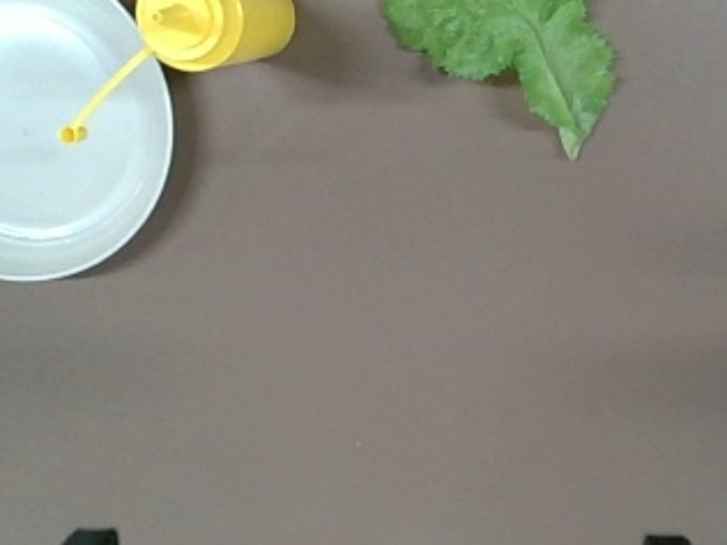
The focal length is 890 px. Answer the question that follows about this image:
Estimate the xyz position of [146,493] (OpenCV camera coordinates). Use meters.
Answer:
(-0.146, 0.150, 0.627)

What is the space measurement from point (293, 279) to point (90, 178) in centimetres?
13.9

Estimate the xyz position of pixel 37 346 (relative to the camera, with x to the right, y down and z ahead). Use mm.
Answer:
(-212, 48, 608)

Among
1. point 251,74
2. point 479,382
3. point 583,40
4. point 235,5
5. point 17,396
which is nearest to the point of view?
point 235,5

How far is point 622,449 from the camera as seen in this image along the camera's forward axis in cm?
57.7

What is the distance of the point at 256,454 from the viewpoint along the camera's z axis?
0.61m

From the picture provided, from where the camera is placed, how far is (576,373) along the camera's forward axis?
1.860 ft

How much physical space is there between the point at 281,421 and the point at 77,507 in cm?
15.9

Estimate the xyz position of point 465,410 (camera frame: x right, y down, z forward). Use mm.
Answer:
(67, 90, 583)

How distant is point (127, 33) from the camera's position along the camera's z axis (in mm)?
525

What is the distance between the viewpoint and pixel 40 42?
0.55 meters

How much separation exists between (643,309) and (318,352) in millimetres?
209

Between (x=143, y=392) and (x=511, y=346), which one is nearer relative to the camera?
(x=511, y=346)

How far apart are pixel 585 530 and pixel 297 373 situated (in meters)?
0.22

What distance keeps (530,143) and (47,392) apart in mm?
357

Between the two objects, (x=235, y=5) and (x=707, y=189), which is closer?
(x=235, y=5)

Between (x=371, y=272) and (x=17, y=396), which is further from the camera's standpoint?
(x=17, y=396)

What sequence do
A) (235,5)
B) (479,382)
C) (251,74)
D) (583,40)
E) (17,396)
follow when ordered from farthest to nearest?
(17,396) > (479,382) > (251,74) > (583,40) > (235,5)

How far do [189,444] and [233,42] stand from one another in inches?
12.20

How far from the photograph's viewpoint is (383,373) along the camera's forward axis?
22.96 inches

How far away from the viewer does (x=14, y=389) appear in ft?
2.03

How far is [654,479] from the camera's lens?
58.0 centimetres

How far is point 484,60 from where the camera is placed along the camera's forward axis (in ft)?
1.64
